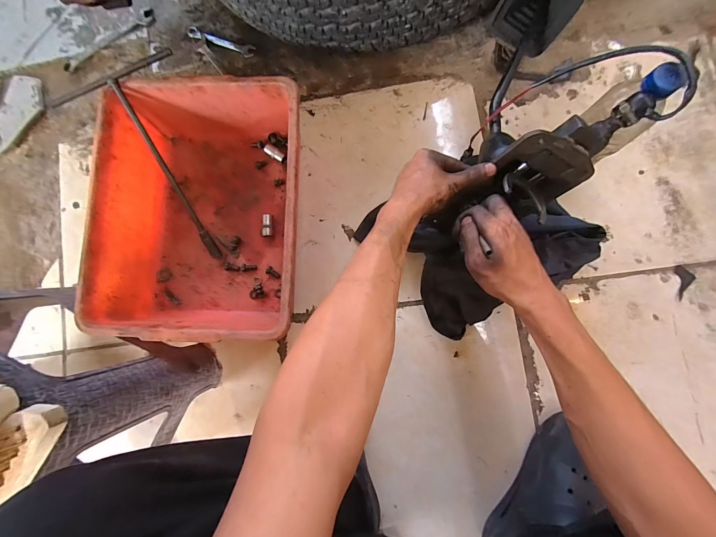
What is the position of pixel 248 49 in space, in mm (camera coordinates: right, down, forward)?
(-202, -406, 584)

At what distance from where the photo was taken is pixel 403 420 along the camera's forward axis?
0.530 m

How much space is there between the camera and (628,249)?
52.4 cm

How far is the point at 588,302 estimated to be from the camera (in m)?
0.526

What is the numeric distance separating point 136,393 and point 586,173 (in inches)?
24.47

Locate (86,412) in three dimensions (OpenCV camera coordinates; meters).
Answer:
(-0.283, 0.150, 0.329)

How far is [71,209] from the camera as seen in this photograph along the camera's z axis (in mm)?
600

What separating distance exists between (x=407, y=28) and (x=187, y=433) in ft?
2.491

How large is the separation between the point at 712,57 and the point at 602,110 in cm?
38.8

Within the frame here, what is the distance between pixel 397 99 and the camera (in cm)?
57.8

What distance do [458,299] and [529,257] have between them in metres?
0.188

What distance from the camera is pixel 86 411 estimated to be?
1.079 ft

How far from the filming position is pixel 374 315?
25.5cm

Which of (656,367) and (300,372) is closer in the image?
(300,372)

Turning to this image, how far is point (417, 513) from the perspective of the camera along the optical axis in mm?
510

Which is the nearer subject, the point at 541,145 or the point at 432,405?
the point at 541,145

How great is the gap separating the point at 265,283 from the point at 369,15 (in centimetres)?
45.1

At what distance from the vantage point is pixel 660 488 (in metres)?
0.253

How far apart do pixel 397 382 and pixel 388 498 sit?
185 mm

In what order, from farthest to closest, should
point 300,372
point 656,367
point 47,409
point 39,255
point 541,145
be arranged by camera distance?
point 39,255, point 656,367, point 541,145, point 47,409, point 300,372

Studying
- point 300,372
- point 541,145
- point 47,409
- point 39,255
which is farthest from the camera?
point 39,255

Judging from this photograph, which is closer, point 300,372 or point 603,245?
point 300,372

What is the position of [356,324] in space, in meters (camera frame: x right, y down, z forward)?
(-0.001, 0.043, 0.244)
